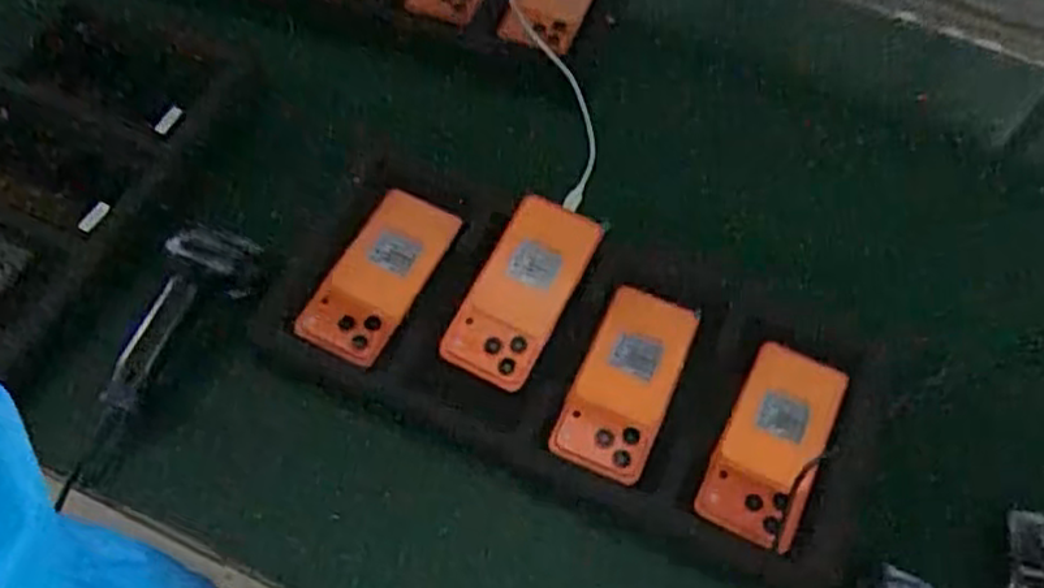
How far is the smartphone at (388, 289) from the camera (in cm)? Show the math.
Edge pixels: (428, 201), (327, 352)
Real size across the view ≈ 15.9 cm
Apparent size = √((428 - 327)² + (352 - 201)²) = 182 px
Focal length ≈ 910 px
Distance = focal length · real size / apparent size = 910 · 15.9 / 182 = 79.5 cm
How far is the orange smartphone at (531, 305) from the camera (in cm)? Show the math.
Edge pixels: (567, 209), (474, 375)
Real size across the view ≈ 16.5 cm
Apparent size = √((567 - 474)² + (375 - 209)²) = 190 px
Distance = focal length · real size / apparent size = 910 · 16.5 / 190 = 79.0 cm
